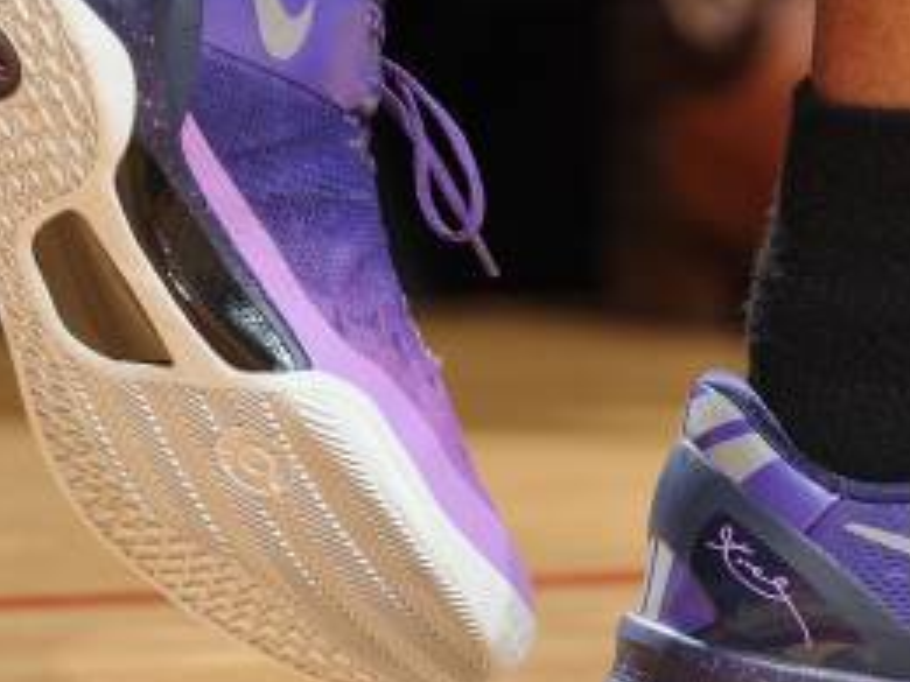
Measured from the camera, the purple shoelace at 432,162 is 1.8 meters away.
